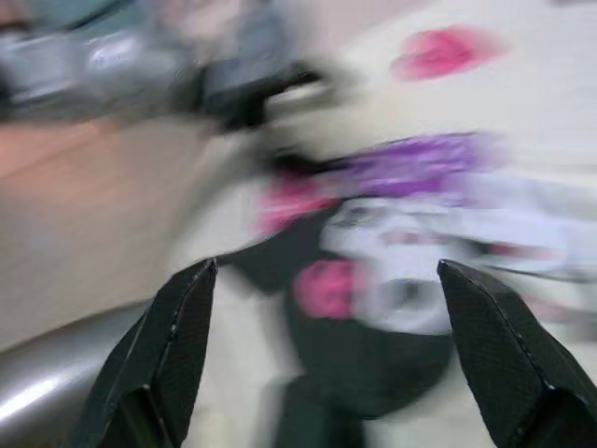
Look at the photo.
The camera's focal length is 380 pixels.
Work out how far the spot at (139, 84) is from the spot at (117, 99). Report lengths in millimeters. roughly 23 millimeters
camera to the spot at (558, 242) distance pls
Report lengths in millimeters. 224 millimeters, roughly.
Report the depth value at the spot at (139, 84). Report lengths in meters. It's about 0.272 meters away.
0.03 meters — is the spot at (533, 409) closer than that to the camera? No
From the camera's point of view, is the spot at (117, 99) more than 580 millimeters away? No
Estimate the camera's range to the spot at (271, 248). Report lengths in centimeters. The depth is 27.9 centimeters.
